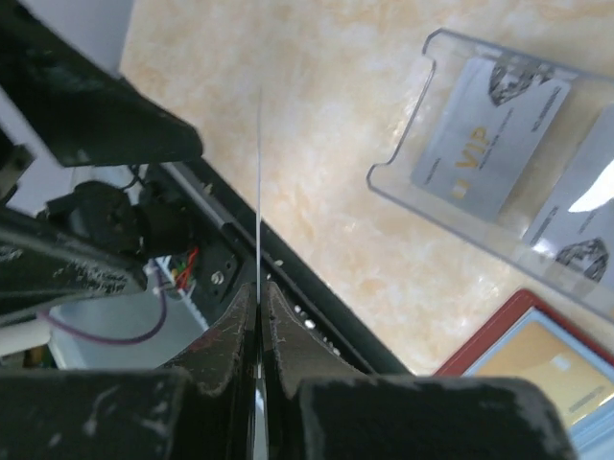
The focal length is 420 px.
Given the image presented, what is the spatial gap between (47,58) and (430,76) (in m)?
0.238

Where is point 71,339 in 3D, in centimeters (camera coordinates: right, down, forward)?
(-45.4, 21.2, 75.8)

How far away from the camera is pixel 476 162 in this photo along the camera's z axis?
0.887 ft

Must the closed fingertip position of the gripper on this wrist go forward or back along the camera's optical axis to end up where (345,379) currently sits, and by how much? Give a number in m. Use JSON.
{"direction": "back", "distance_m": 0.114}

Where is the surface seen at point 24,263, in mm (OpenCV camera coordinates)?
(-82, 10, 113)

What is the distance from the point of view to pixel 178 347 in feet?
1.709

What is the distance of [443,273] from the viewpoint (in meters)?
0.302

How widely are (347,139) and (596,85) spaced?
0.529ft

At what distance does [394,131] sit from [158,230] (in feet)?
0.853

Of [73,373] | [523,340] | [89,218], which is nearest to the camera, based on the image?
[73,373]

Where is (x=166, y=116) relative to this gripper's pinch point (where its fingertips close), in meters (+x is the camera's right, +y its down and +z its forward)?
(-0.038, -0.066, 0.009)

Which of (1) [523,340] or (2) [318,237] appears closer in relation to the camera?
(1) [523,340]

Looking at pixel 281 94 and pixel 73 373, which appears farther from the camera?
pixel 281 94

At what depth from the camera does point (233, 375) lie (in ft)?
0.222

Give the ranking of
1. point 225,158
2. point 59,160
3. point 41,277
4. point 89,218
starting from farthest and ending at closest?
point 225,158
point 89,218
point 59,160
point 41,277

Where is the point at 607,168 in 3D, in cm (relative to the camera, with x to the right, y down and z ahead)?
(15.5, -3.2, 22.7)

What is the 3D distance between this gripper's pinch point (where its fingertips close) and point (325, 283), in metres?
0.225

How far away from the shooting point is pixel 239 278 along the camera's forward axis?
1.431 feet

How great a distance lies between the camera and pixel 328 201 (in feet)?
1.175

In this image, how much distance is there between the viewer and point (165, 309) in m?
0.528

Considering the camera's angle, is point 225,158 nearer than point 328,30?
No

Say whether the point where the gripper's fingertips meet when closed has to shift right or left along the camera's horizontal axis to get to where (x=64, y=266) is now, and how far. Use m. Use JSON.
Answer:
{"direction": "left", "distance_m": 0.053}

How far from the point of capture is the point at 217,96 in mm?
434

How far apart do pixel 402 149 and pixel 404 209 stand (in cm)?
4.4

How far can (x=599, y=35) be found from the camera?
23.6 centimetres

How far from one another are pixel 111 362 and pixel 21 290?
61.3 cm

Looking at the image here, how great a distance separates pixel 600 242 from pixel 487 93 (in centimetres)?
10.5
